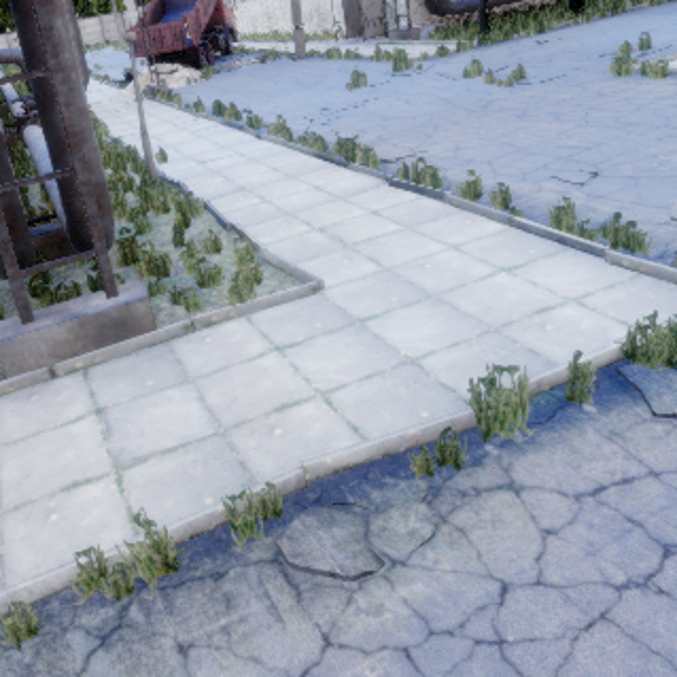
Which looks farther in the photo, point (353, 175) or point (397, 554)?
point (353, 175)

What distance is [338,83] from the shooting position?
22950 millimetres

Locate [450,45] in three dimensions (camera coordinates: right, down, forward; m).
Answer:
(4.61, -12.12, 27.41)

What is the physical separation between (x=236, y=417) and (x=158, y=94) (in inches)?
891

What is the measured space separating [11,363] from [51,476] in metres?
1.85

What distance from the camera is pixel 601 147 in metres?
12.5

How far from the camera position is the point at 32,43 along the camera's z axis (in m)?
6.46

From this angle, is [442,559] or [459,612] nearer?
[459,612]

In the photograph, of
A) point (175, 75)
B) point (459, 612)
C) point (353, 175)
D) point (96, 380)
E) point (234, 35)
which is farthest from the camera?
point (234, 35)

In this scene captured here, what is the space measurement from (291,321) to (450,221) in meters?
3.42

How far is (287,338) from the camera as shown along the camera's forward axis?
25.3ft

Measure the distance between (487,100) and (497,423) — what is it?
43.3 ft

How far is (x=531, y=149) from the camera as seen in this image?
12891mm

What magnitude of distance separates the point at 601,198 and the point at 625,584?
22.6ft

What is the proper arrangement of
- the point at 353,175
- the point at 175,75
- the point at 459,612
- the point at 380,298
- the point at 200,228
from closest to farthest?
the point at 459,612
the point at 380,298
the point at 200,228
the point at 353,175
the point at 175,75

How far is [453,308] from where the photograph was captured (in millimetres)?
7923

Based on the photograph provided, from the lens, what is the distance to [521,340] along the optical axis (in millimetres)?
7223

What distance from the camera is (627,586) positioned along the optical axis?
4.75m

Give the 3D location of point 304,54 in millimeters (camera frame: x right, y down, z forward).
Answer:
(-1581, -13815, 31270)

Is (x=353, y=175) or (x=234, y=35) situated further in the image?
(x=234, y=35)

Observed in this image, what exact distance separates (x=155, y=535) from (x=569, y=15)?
29.9m

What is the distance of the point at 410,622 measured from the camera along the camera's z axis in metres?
4.60

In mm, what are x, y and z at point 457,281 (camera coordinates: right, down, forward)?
(1362, -753, 8499)
